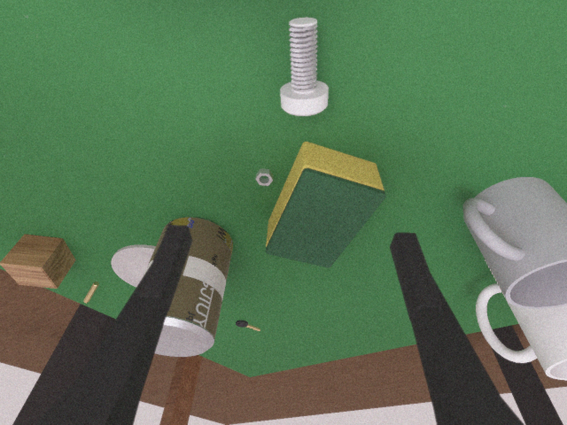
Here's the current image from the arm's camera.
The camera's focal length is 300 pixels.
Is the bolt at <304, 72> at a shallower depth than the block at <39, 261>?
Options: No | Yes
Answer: Yes
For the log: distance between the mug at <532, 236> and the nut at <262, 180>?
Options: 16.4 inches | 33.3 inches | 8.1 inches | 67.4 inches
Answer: 8.1 inches
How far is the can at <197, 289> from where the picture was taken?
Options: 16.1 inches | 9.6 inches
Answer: 9.6 inches
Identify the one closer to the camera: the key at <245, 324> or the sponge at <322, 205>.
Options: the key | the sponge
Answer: the sponge
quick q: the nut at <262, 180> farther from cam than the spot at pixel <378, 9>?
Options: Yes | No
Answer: Yes
